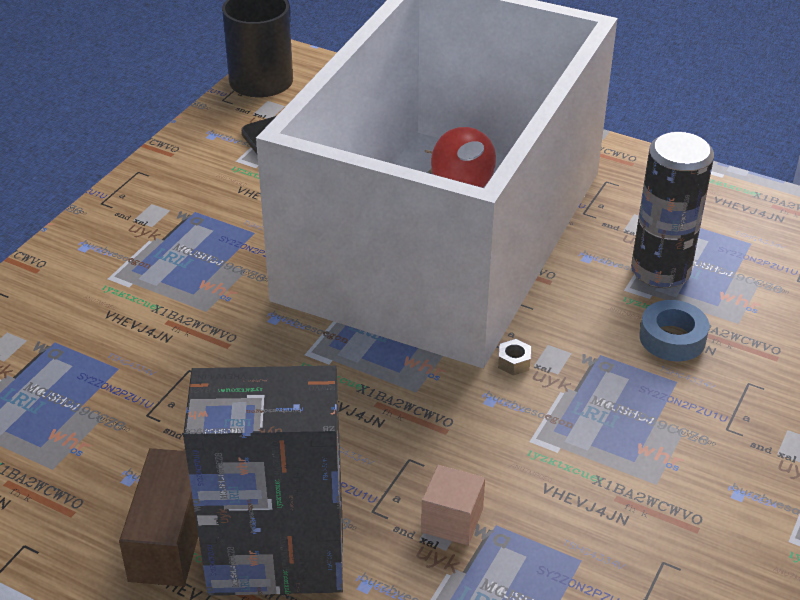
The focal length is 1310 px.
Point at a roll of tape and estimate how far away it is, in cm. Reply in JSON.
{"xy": [672, 342], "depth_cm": 107.3}
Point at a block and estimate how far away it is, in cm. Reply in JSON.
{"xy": [160, 522], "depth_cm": 89.5}
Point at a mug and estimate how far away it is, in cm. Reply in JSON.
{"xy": [258, 46], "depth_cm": 134.2}
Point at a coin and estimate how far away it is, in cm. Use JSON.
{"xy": [470, 151], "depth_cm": 119.5}
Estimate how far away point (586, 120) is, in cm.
117.0
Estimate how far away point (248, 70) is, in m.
1.362
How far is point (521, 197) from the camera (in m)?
1.034
